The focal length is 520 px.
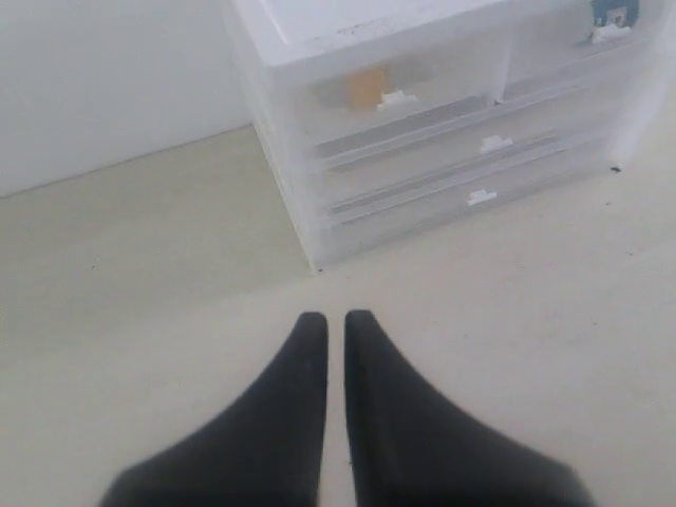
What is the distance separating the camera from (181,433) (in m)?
0.424

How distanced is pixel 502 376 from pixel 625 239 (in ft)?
0.634

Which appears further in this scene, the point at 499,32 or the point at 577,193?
the point at 577,193

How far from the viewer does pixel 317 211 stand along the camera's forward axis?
1.495 ft

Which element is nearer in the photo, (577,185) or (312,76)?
(312,76)

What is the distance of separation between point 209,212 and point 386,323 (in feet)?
0.785

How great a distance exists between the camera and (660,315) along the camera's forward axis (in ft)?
1.470

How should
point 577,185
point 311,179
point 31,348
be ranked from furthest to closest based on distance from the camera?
point 577,185 → point 31,348 → point 311,179

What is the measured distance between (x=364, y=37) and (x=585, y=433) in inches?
12.97

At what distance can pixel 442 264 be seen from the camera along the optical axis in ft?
1.653

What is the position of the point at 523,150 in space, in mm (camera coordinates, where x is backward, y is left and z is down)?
(-489, -175, -74)

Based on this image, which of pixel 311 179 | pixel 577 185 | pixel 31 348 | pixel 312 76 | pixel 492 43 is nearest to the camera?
pixel 312 76

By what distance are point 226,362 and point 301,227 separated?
13.6 cm

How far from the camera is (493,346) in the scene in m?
0.445

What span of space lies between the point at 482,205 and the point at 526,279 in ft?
0.291

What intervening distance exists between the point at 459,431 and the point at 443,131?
0.391m

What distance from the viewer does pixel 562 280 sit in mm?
479

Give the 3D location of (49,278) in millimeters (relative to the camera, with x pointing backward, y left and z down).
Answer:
(-542, 296, 50)

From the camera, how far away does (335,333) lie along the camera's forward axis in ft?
0.380

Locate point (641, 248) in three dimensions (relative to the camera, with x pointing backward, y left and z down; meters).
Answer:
(-0.492, -0.286, 0.018)

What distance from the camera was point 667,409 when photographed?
399 mm

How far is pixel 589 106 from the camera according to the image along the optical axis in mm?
473

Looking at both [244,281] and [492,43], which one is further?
[244,281]
